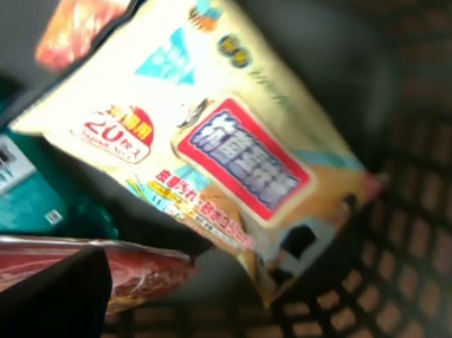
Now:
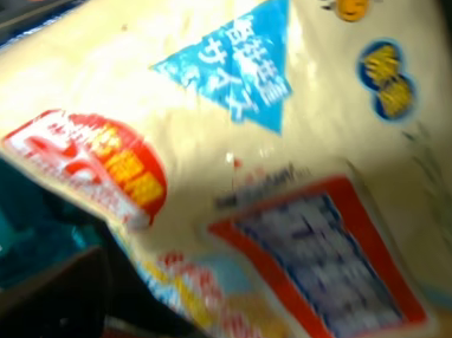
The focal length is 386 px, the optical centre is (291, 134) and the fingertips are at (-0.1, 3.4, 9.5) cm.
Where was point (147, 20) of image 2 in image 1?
[126, 53]
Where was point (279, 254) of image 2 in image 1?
[216, 156]
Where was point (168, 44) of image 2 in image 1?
[138, 61]
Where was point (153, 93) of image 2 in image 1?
[138, 83]
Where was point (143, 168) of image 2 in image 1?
[140, 120]
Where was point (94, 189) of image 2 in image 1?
[117, 141]
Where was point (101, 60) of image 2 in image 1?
[107, 78]
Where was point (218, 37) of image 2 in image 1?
[158, 52]
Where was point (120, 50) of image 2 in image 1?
[117, 69]
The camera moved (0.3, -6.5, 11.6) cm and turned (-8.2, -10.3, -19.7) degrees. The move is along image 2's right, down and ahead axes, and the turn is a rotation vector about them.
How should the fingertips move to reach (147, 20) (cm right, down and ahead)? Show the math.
Same point in image 1: (126, 53)
Lens distortion: small
With the camera's turn undone = (126, 53) rotated by (8.2, 10.3, 19.7) degrees = (241, -40)
Parallax in x = 241 - 147 = 94 px
Pixels from centre = 241 - 291 = -50 px
Depth = (focal length · move right - pixels from centre · move ahead) / parallax = (386 · 0.3 - (-50) · 11.6) / 94 = (115.8 - (-580)) / 94 = 695.8 / 94 = 7.4 cm
Right of the camera = (x - centre x) · depth / focal length = (147 - 291) · 7.4 / 386 = -2.8 cm
Down from the camera = (y - centre y) · depth / focal length = (20 - 134) · 7.4 / 386 = -2.2 cm
From the fingertips = (right, down, depth) - fingertips = (-2.8, -2.2, 7.4) - (-0.1, 3.4, 9.5) = (-2.7, -5.6, -2.1) cm
Between the fingers? no
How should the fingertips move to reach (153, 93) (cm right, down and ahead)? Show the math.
Same point in image 1: (138, 83)
Lens distortion: small
With the camera's turn undone = (138, 83) rotated by (8.2, 10.3, 19.7) degrees = (243, -7)
Parallax in y = -7 - 93 = -100 px
Pixels from centre = -7 - 134 = -141 px
Depth = (focal length · move down - pixels from centre · move ahead) / parallax = (386 · (-6.5) - (-141) · 11.6) / (-100) = (-2509 - (-1635.6)) / (-100) = -873.4 / (-100) = 8.7 cm
Right of the camera = (x - centre x) · depth / focal length = (153 - 291) · 8.7 / 386 = -3.1 cm
Down from the camera = (y - centre y) · depth / focal length = (93 - 134) · 8.7 / 386 = -0.9 cm
From the fingertips = (right, down, depth) - fingertips = (-3.1, -0.9, 8.7) - (-0.1, 3.4, 9.5) = (-3.0, -4.3, -0.8) cm
Between the fingers? no
